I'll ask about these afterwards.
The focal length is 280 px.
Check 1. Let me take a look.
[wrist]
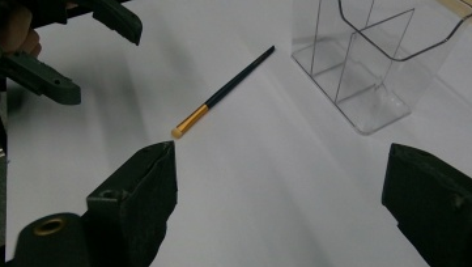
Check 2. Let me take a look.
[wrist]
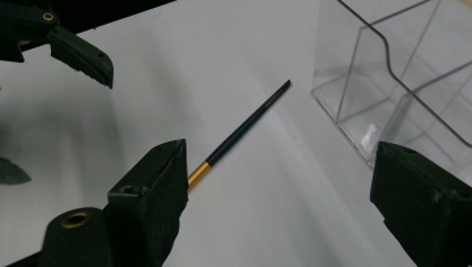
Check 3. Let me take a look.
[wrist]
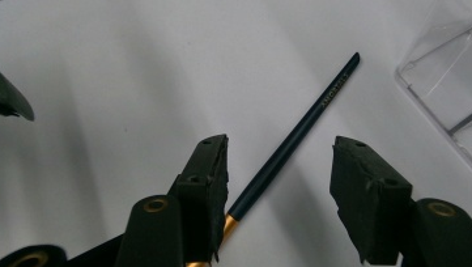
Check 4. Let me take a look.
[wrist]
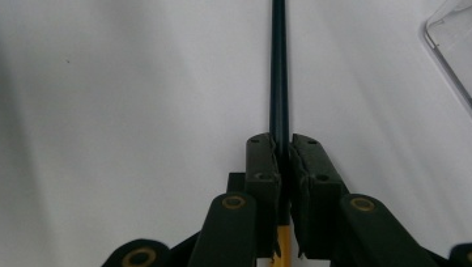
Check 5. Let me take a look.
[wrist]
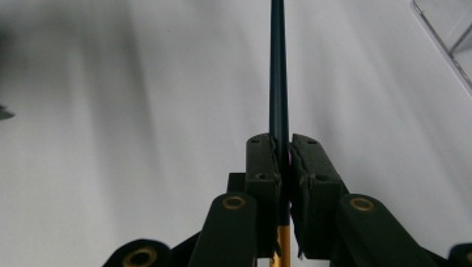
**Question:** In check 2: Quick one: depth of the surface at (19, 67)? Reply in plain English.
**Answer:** Seen from the camera, the surface at (19, 67) lies at a depth of 0.334 m.

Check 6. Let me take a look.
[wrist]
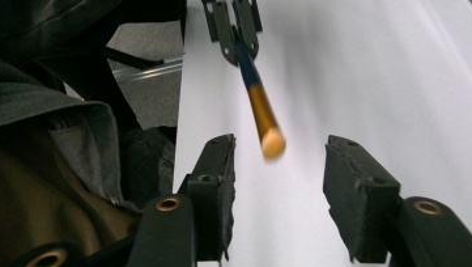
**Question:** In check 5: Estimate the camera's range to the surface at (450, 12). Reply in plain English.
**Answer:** Measured from the camera, the surface at (450, 12) is 0.140 m away.

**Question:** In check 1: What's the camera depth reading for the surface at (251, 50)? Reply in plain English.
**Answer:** Along the camera's viewing axis, the surface at (251, 50) is 0.322 m out.

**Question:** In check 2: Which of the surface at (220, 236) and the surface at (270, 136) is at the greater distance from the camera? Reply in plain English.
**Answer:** Of the two, the surface at (220, 236) and the surface at (270, 136), the farther is the surface at (270, 136).

